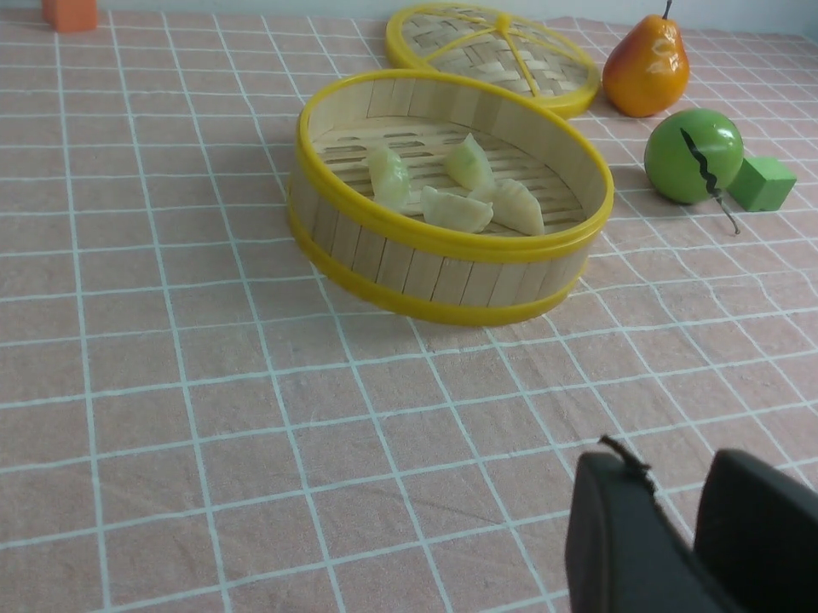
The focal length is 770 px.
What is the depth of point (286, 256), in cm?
52.4
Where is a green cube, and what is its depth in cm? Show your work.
Pixel: (763, 184)
Edges: (747, 211), (776, 159)
Span in the image = sqrt((776 - 747)^2 + (211 - 159)^2) = 60 px
Real span: about 5.1 cm
Distance = focal length * real span / span in the image = 770 * 5.1 / 60 = 65.4 cm
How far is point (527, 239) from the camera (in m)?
0.470
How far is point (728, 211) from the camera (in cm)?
66.6
